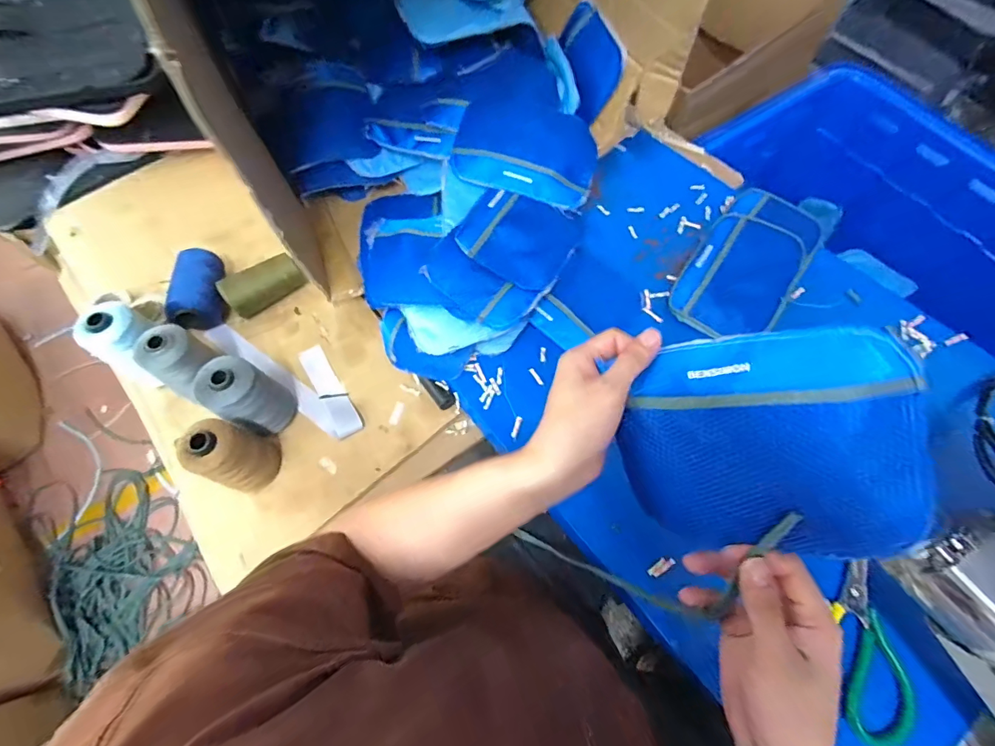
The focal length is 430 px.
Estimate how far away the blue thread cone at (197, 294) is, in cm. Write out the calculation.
Edge pixels: (197, 248), (197, 330)
True size ≈ 11.7 cm
Size in pixels = 330 - 248 = 82 px
Distance = focal length · true size / size in pixels = 430 · 11.7 / 82 = 61.4 cm
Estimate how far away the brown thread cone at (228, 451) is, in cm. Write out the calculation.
Edge pixels: (178, 438), (278, 473)
True size ≈ 12.1 cm
Size in pixels = √((278 - 178)² + (473 - 438)²) = 106 px
Distance = focal length · true size / size in pixels = 430 · 12.1 / 106 = 49.1 cm
